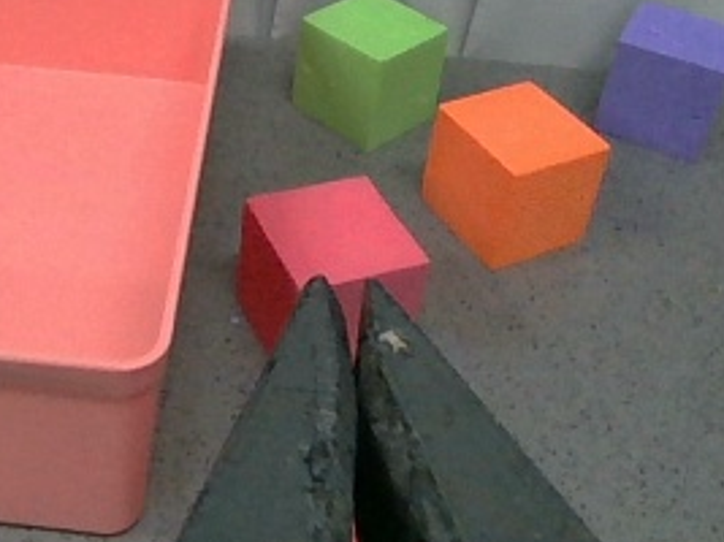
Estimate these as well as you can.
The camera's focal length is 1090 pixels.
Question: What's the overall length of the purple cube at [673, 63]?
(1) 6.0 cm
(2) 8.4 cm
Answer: 2

